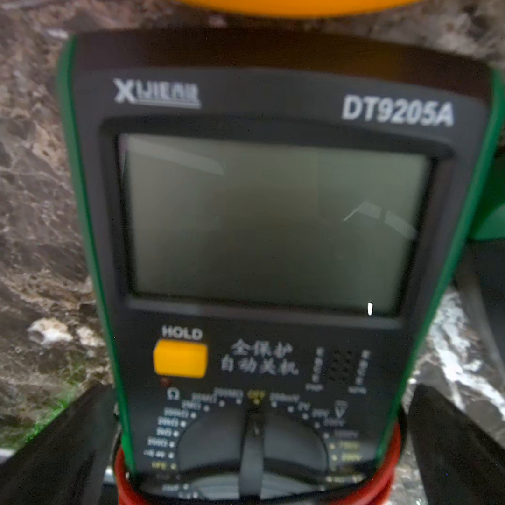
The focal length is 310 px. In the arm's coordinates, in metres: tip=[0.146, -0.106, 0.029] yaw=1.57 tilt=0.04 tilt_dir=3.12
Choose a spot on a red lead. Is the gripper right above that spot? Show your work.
Red lead: at (125, 484)
Going straight down, the gripper lands at: (260, 402)
Gap right in the image: about -0.042 m
Gap up in the image: about -0.021 m
Image right, in the arm's axes = (cos(yaw), sin(yaw)) = (cos(1.57), sin(1.57)) = (0.001, 1.000)
Image up, in the arm's axes = (-sin(yaw), cos(yaw)) = (-1.000, 0.001)
Move = gap right * image right + gap up * image up = -0.042 * (0.001, 1.000) + (-0.021) * (-1.000, 0.001) = (0.021, -0.042) m
New position = tip + move = (0.146, -0.106) + (0.021, -0.042) = (0.167, -0.148) m
Length of the move = sqrt(0.021^2 + (-0.042)^2) = 0.047 m
Lined up (within 0.02 m)? 0.047 >= 0.02, so no
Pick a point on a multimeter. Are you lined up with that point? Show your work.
Multimeter: at (259, 216)
Going straight down, the gripper lands at: (260, 402)
Gap right in the image: about 0.000 m
Gap up in the image: about 0.060 m
Image right, in the arm's axes = (cos(yaw), sin(yaw)) = (cos(1.57), sin(1.57)) = (0.001, 1.000)
Image up, in the arm's axes = (-sin(yaw), cos(yaw)) = (-1.000, 0.001)
Move = gap right * image right + gap up * image up = 0.000 * (0.001, 1.000) + 0.060 * (-1.000, 0.001) = (-0.060, 0.000) m
New position = tip + move = (0.146, -0.106) + (-0.060, 0.000) = (0.086, -0.106) m
Length of the move = sqrt((-0.060)^2 + 0.000^2) = 0.060 m
Lined up (within 0.02 m)? 0.060 >= 0.02, so no
